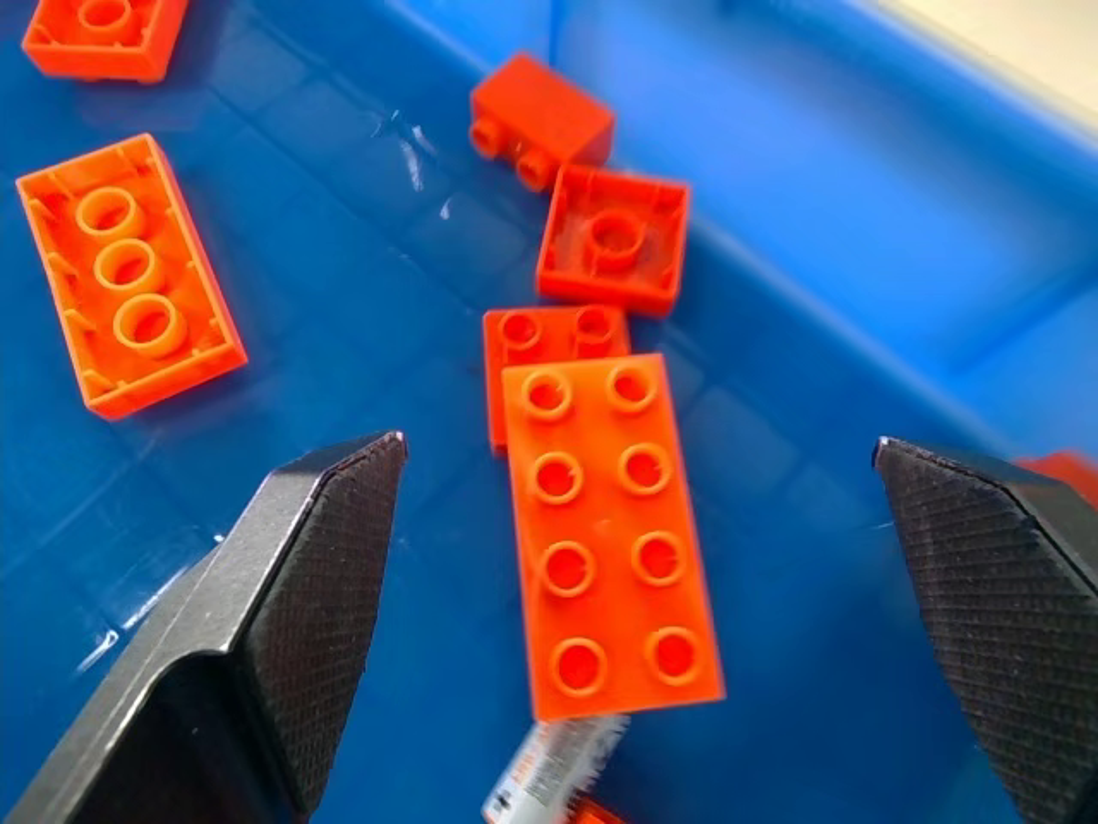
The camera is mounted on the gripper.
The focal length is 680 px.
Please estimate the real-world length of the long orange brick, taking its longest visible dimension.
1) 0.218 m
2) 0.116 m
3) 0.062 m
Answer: 3
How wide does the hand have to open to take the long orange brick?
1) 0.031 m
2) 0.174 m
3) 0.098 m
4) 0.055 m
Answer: 1
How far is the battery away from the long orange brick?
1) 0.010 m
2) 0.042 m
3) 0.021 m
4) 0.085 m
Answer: 2
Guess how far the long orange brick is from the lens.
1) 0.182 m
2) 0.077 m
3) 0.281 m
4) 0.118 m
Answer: 4
